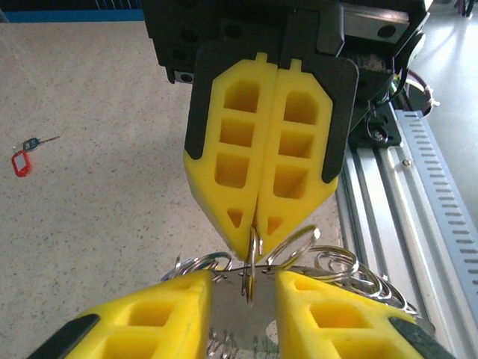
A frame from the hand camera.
### Compute the lateral displacement of the red-tagged key from the center of the fingertips.
Left 31.3 centimeters

### find the forward offset of the red-tagged key from the fingertips along the gripper's pointing direction
About 29.7 centimeters

